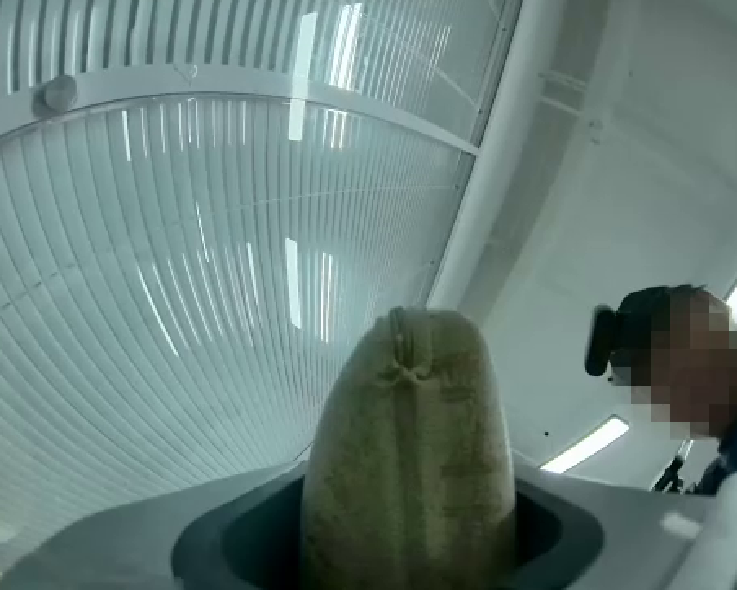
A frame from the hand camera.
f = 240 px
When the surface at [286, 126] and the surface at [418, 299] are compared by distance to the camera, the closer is the surface at [286, 126].
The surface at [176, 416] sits 36.0 cm from the camera.
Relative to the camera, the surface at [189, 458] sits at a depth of 40.9 cm.
